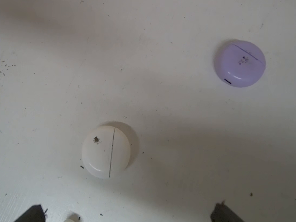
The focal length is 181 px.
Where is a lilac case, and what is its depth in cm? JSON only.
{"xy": [240, 63], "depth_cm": 19.3}
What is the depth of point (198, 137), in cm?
19.9
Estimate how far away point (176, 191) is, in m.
0.19
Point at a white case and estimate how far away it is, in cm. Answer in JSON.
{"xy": [105, 151], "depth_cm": 17.7}
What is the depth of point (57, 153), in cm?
20.0
